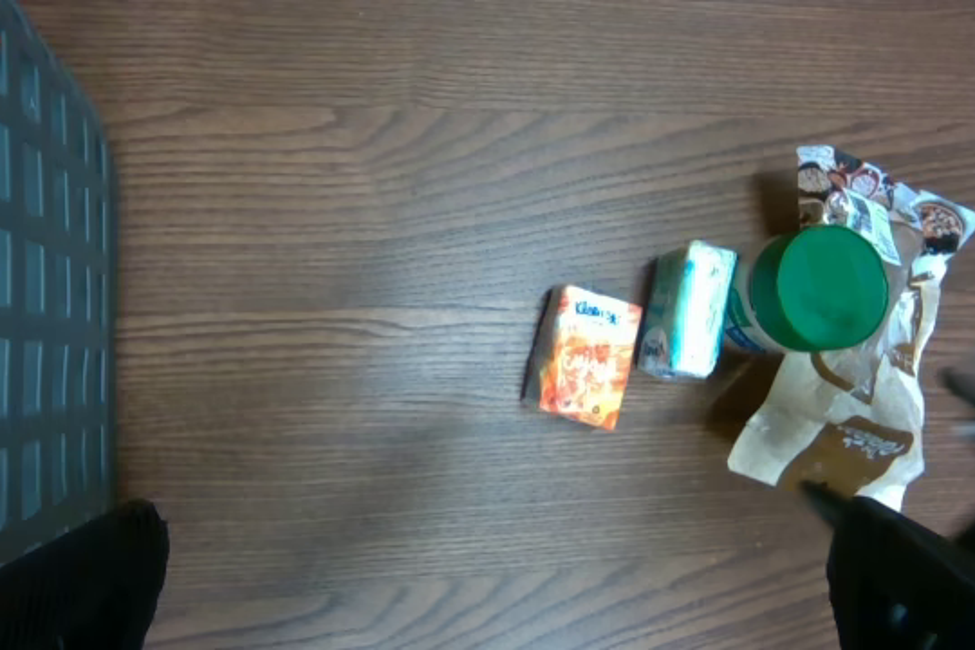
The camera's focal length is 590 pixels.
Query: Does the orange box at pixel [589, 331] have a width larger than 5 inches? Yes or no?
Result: no
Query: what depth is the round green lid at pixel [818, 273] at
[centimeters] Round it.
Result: 30 centimeters
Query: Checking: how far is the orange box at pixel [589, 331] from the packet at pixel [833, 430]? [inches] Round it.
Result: 6 inches
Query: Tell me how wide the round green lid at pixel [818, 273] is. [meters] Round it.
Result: 0.07 meters
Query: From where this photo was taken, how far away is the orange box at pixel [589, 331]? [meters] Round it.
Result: 0.34 meters
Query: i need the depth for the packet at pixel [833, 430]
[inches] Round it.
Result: 14 inches
